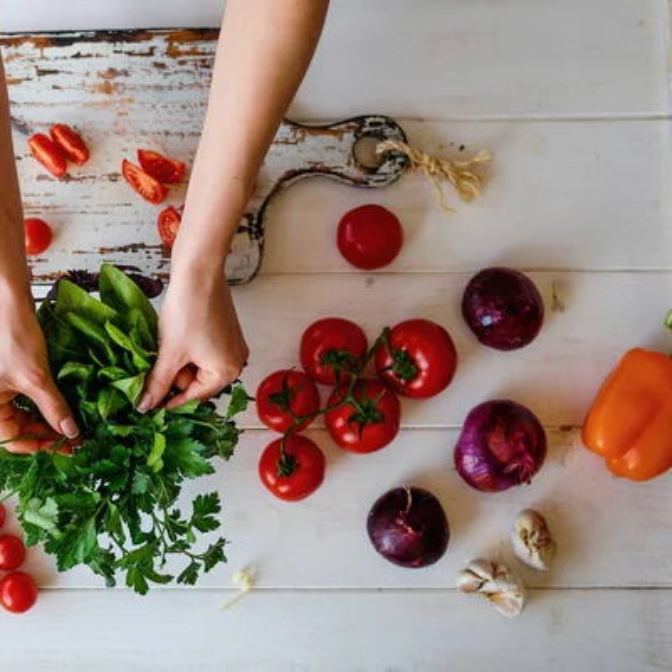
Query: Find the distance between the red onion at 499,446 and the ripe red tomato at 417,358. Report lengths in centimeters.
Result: The straight-line distance between the red onion at 499,446 and the ripe red tomato at 417,358 is 9.2 cm.
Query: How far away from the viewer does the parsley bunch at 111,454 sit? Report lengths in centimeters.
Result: The parsley bunch at 111,454 lies at roughly 88.1 cm from the camera.
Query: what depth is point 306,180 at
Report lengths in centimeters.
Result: The distance between the lens and point 306,180 is 107.0 cm.
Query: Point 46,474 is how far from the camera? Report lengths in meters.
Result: Measured from the camera, point 46,474 is 0.888 m away.
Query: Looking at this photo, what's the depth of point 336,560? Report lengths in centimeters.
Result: The range from the camera to point 336,560 is 104.5 cm.
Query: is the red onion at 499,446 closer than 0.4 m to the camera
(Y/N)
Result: N.
